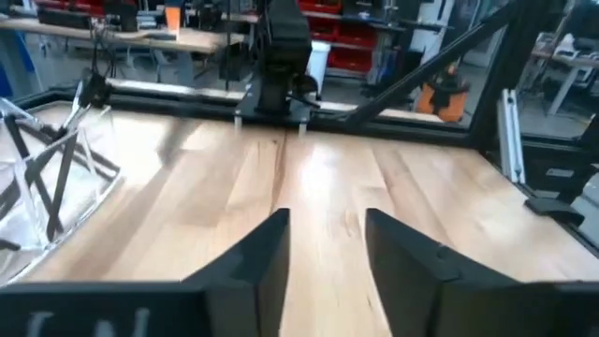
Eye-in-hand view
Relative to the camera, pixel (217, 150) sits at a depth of 419 mm.
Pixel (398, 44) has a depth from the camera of 3380 mm.
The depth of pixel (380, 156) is 461 mm.
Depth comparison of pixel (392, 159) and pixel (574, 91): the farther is pixel (574, 91).
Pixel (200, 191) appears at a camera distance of 329 mm.
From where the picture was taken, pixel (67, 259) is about 230 mm away.
